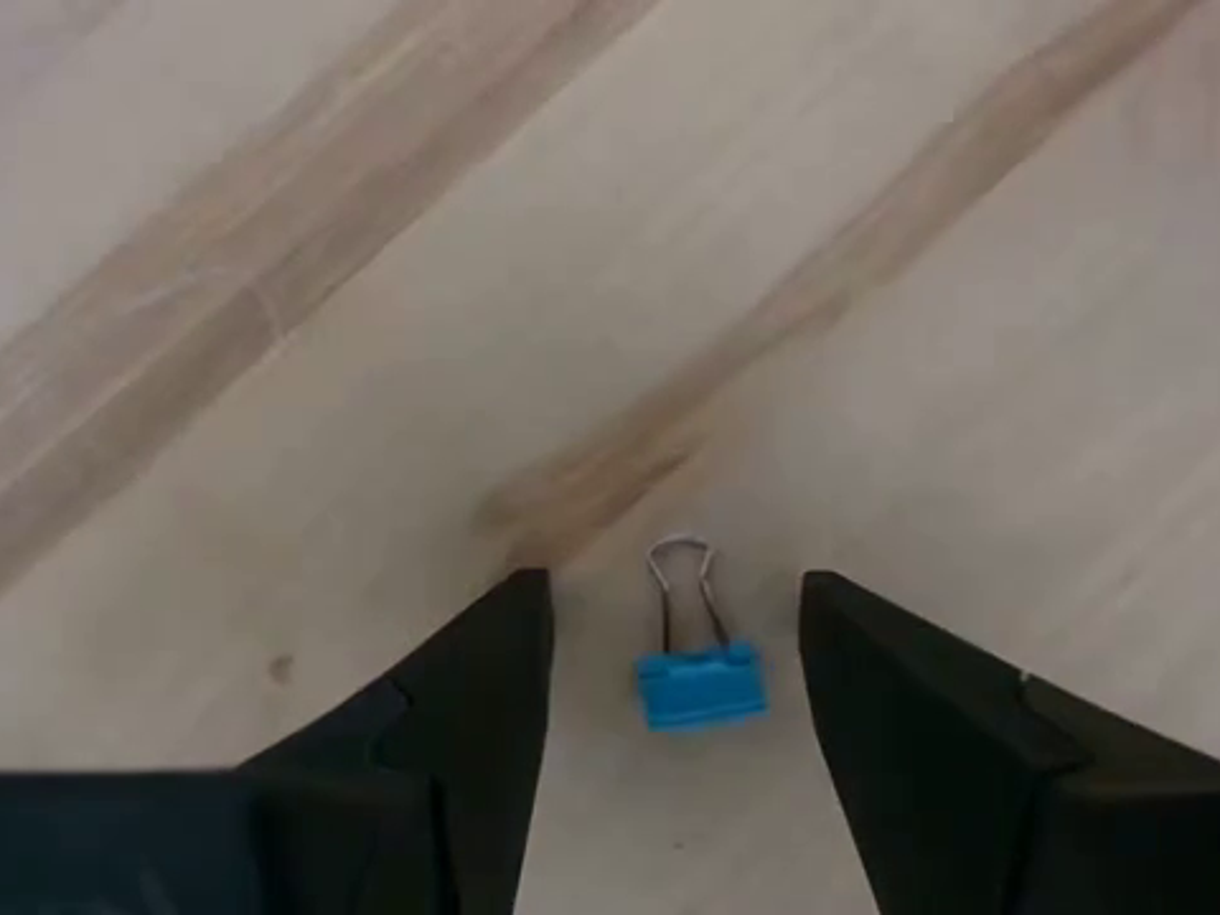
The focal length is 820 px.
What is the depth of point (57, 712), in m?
0.107
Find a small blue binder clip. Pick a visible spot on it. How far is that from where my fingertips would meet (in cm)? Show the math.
Where the fingertips would meet: pixel (669, 600), depth ≈ 10.9 cm
Small blue binder clip: pixel (702, 690), depth ≈ 10.3 cm
Forward = object depth - fingertip depth = 10.3 - 10.9 = -0.6 cm
Right of the fingertips ≈ 0.4 cm
Down from the fingertips ≈ 1.0 cm
Straight-line distance = √(forward² + right² + down²) = √((-0.6)² + 0.4² + 1.0²) = 1.2 cm
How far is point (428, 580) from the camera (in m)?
0.107
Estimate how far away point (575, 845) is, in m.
0.109
